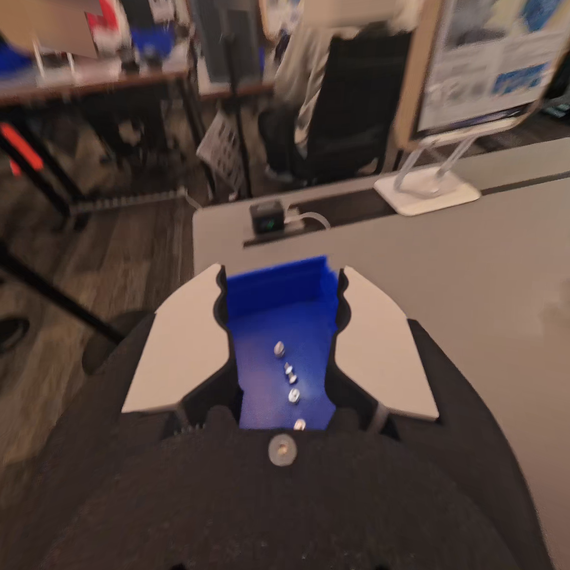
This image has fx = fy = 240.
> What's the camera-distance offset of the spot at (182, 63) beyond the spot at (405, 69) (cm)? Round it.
by 27 centimetres
